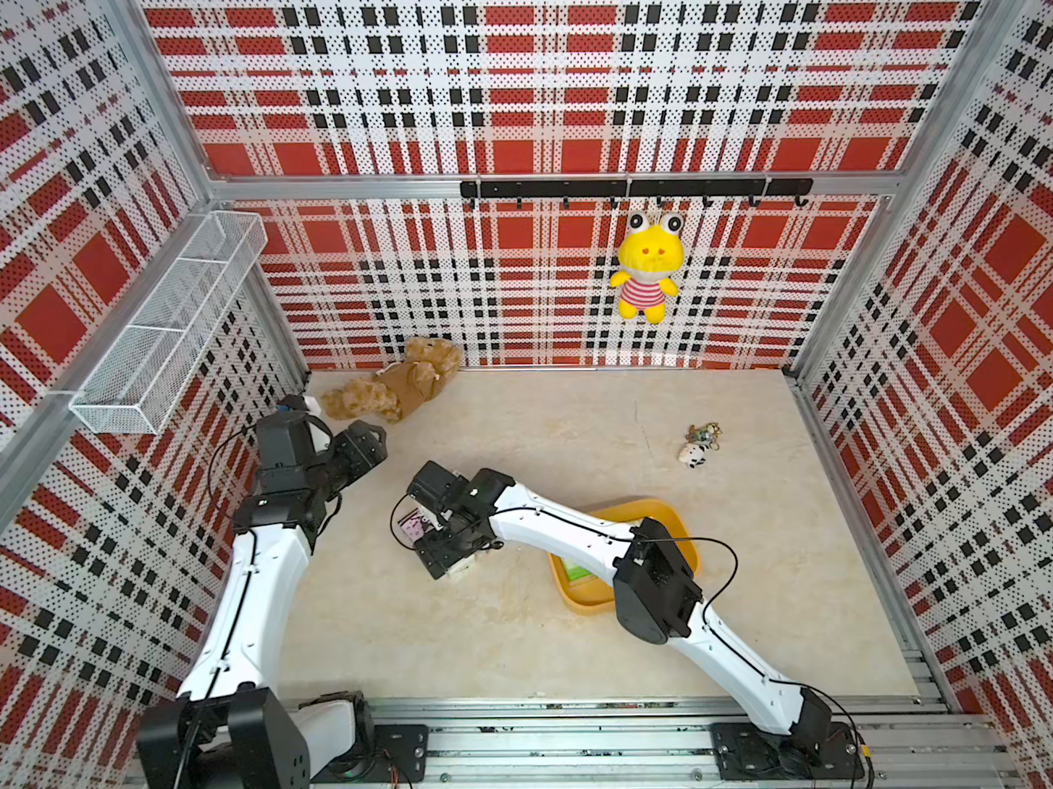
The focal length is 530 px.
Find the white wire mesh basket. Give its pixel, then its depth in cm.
(129, 390), 69.3 cm
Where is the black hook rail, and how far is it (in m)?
(517, 189), 0.896 m
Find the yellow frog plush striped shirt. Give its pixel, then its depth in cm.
(650, 251), 92.6 cm
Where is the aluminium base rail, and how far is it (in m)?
(637, 765), 0.745 m
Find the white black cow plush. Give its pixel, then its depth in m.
(694, 455), 1.063 m
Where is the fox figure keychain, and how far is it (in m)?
(711, 433), 1.102 m
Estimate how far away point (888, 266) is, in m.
0.99
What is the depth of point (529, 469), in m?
1.07
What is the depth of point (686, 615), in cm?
62.5
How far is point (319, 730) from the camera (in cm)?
56.5
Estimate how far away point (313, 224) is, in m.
0.98
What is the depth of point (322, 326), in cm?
119.6
